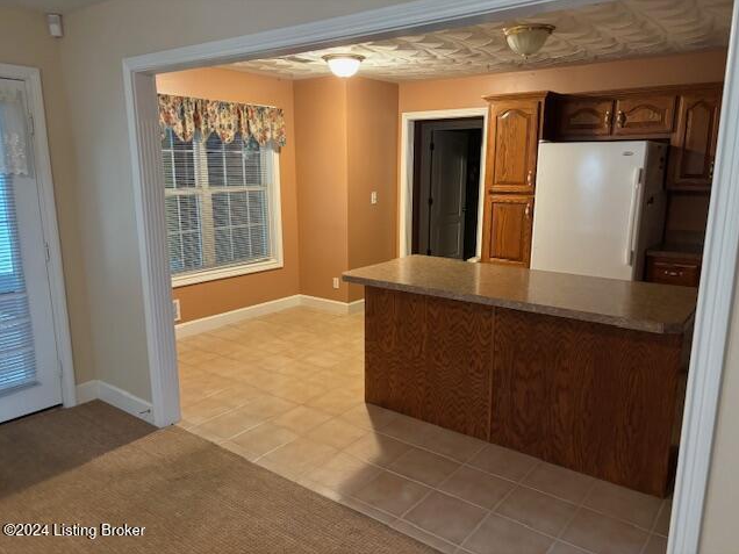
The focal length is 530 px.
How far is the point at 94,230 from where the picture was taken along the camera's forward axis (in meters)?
3.28

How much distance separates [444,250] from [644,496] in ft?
13.9

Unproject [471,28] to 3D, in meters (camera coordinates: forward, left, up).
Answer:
(3.27, -0.63, 1.53)

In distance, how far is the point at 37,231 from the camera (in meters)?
3.16

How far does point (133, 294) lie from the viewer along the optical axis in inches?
124

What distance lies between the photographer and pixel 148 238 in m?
2.96

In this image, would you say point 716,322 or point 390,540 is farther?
point 390,540

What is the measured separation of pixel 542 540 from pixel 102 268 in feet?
9.37

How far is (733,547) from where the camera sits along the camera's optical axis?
1442 mm

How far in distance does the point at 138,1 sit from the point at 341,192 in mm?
2753

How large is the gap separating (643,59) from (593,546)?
3734 mm

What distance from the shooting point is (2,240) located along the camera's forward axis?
9.89 ft

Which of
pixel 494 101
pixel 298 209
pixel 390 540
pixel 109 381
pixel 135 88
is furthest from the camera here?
pixel 298 209

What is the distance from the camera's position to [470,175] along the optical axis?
22.5 ft

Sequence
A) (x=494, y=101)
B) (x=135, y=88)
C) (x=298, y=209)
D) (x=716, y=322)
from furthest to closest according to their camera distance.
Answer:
(x=298, y=209)
(x=494, y=101)
(x=135, y=88)
(x=716, y=322)

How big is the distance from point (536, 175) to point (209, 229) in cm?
295

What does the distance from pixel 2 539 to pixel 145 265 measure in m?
1.42

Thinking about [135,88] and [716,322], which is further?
[135,88]

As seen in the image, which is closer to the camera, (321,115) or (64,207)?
(64,207)

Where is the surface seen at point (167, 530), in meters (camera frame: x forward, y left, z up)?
(2.27, 0.86, -1.08)

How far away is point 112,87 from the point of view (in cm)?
293

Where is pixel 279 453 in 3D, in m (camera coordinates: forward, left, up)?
(2.88, 0.49, -0.96)

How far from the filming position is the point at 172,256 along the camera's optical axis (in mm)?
4680
